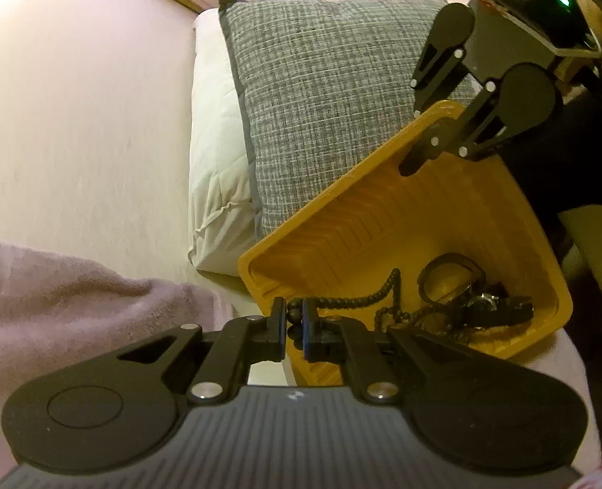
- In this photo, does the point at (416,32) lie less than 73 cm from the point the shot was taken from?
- yes
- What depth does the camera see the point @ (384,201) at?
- 27.4 cm
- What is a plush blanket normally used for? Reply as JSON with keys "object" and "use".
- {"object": "plush blanket", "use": "keeping warm and comfortable"}
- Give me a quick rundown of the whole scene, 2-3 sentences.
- A black gripper is reaching over a yellow-orange plastic tray holding a dark beaded strand and some other black accessories. Around it are cushions, a pale pink plush blanket and a cream upholstered-looking surface. A second black gripper is visible at the upper right.
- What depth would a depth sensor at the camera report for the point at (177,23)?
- 102.5 cm
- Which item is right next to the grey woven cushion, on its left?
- A white cushion is right next to it on the left.
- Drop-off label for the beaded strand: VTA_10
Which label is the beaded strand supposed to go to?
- The beaded strand should go to VTA_10.
